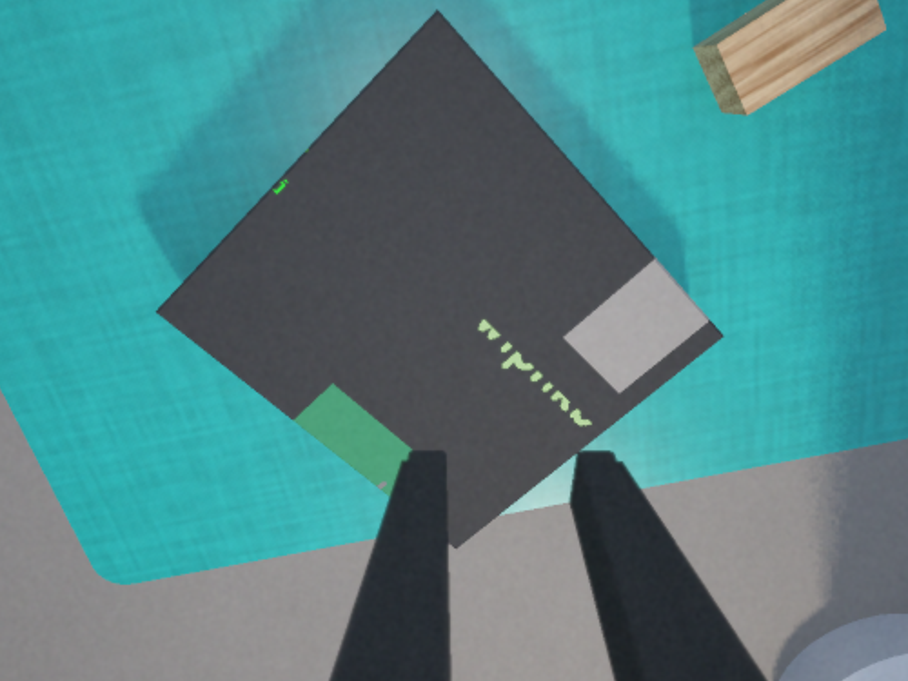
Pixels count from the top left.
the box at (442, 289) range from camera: 167 millimetres
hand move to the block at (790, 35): right: 83 millimetres, up: 66 millimetres, forward: 94 millimetres
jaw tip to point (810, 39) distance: 145 millimetres
